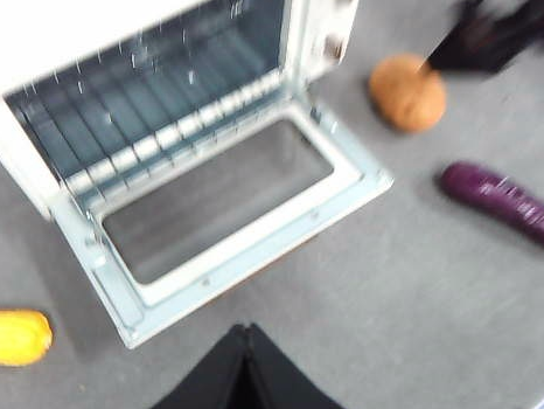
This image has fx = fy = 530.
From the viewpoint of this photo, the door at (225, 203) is 0.559 m away.
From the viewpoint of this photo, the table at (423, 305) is 0.517 m away.
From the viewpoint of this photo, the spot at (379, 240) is 0.547 m away.
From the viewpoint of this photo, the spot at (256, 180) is 0.573 m away.
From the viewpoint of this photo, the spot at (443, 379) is 0.486 m away.
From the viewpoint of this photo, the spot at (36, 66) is 0.367 m away.
